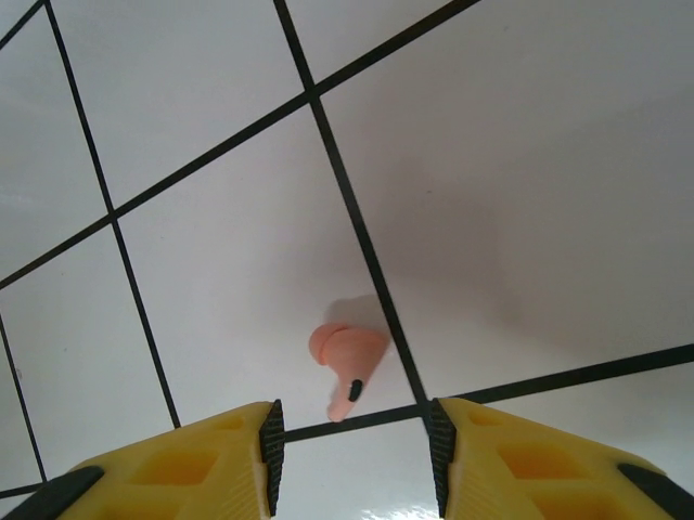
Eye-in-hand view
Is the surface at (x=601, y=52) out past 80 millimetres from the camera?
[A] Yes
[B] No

A

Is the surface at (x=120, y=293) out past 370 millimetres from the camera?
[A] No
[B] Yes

A

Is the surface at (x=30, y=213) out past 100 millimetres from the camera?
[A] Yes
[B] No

A

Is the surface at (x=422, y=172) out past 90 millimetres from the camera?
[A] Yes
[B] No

A

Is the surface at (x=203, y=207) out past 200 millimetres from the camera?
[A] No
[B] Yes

A

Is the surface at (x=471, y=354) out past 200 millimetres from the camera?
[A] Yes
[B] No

B

